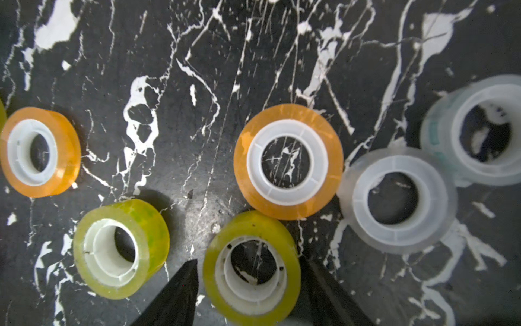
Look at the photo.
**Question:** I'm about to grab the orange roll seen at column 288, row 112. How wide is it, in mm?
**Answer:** Approx. 54 millimeters.

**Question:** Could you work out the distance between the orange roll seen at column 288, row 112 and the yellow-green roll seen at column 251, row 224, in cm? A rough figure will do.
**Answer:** Approx. 5 centimeters.

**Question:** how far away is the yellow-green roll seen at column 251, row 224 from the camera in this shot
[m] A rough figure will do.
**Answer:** Approx. 0.09 meters.

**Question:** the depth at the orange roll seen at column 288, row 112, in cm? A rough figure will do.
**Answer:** Approx. 9 centimeters.

